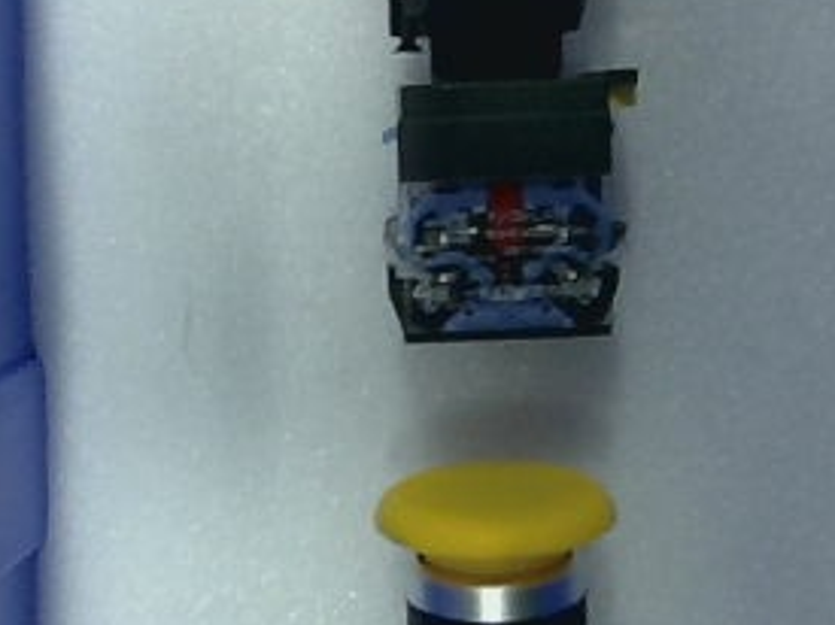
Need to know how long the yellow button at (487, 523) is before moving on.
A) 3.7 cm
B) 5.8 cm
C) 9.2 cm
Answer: A)
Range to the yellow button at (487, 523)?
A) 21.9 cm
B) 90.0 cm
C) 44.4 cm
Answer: A)
